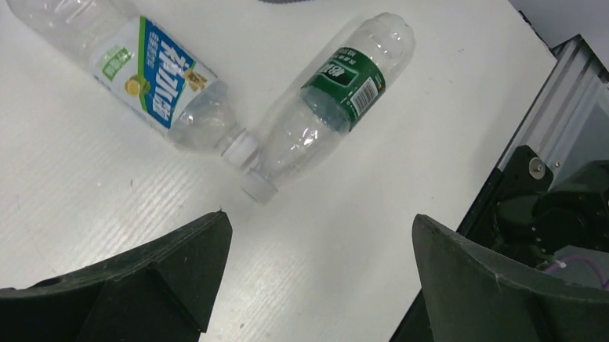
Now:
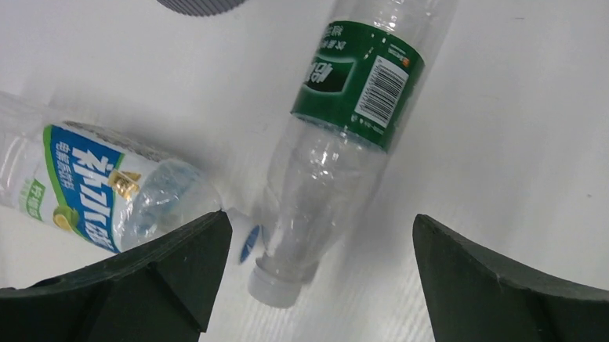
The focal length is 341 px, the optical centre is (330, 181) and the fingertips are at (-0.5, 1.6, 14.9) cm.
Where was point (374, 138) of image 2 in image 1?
[350, 118]
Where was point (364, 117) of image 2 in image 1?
[353, 105]
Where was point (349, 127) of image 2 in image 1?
[342, 106]
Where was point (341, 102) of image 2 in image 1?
[343, 91]
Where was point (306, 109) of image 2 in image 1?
[321, 86]
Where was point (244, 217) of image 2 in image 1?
[247, 132]
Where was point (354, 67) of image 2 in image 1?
[356, 77]
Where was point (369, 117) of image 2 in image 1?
[355, 106]
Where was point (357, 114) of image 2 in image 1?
[350, 101]
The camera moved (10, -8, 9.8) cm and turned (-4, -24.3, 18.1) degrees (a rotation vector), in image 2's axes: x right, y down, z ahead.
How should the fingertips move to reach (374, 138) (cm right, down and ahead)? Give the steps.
Match in image 1: (350, 118)
Lens distortion: small
With the camera's turn undone = (350, 118) rotated by (4, 24.3, -18.1) degrees = (479, 56)
Shift in x = 479 - 374 = 105 px
Pixels from centre = 479 - 330 = 149 px
Depth = (focal length · move right - pixels from centre · move ahead) / shift = (341 · 10 - 149 · 9.8) / 105 = (3410 - 1460.2) / 105 = 1949.8 / 105 = 18.6 cm
Right of the camera = (x - centre x) · depth / focal length = (374 - 330) · 18.6 / 341 = 2.4 cm
Down from the camera = (y - centre y) · depth / focal length = (138 - 181) · 18.6 / 341 = -2.3 cm
From the fingertips = (right, down, depth) - fingertips = (2.4, -2.3, 18.6) - (-0.5, 1.6, 14.9) = (2.9, -3.9, 3.7) cm
Would closing now pinch that exact spot? no
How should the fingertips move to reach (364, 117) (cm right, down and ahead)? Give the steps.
Match in image 1: (353, 105)
Lens distortion: small
With the camera's turn undone = (353, 105) rotated by (4, 24.3, -18.1) degrees = (478, 41)
Shift in x = 478 - 364 = 114 px
Pixels from centre = 478 - 330 = 148 px
Depth = (focal length · move right - pixels from centre · move ahead) / shift = (341 · 10 - 148 · 9.8) / 114 = (3410 - 1450.4) / 114 = 1959.6 / 114 = 17.2 cm
Right of the camera = (x - centre x) · depth / focal length = (364 - 330) · 17.2 / 341 = 1.7 cm
Down from the camera = (y - centre y) · depth / focal length = (117 - 181) · 17.2 / 341 = -3.2 cm
From the fingertips = (right, down, depth) - fingertips = (1.7, -3.2, 17.2) - (-0.5, 1.6, 14.9) = (2.2, -4.8, 2.3) cm
Would closing now pinch that exact spot? no
